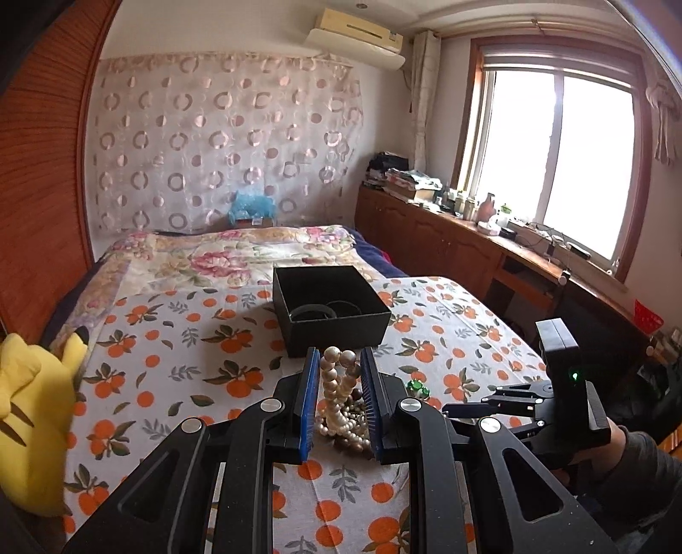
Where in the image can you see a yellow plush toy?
(26, 409)

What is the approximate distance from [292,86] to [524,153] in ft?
6.10

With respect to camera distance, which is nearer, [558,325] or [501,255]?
[558,325]

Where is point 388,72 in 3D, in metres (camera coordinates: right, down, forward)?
(0.452, -2.046, 1.803)

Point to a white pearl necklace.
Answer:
(337, 396)

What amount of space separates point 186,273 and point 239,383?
2.990 ft

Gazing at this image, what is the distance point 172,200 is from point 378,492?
7.157ft

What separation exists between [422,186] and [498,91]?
3.845 feet

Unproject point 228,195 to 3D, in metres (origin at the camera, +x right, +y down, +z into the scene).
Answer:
(-0.902, -0.762, 1.880)

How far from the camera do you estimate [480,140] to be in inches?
65.92

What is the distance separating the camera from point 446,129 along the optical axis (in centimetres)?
180.3

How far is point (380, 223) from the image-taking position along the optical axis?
2.15 metres

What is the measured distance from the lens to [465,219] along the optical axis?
1.67 metres

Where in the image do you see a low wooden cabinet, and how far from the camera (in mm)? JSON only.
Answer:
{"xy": [448, 243], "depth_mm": 1558}

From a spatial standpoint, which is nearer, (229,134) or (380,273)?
(380,273)

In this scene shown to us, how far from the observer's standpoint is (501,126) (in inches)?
58.68

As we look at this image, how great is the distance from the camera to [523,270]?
121.0 cm

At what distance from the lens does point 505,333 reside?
422 millimetres

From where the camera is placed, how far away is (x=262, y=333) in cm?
33.5
